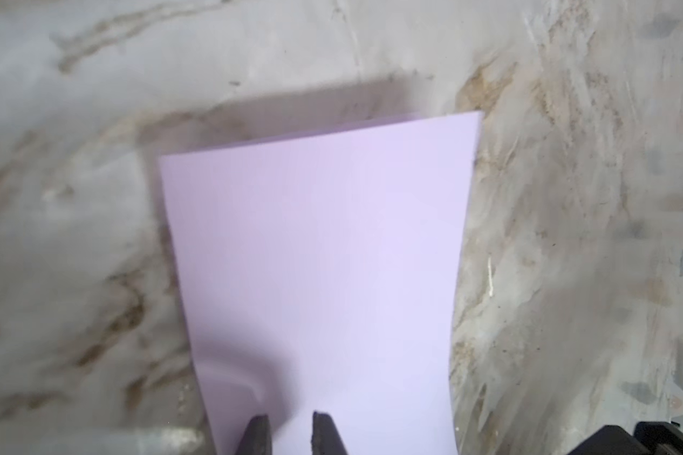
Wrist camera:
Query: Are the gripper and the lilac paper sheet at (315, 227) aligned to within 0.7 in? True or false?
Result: false
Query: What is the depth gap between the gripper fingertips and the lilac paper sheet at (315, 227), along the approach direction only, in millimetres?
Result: 30
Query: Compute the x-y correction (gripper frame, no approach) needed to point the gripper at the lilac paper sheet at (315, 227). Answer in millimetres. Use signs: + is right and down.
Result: 8, -43
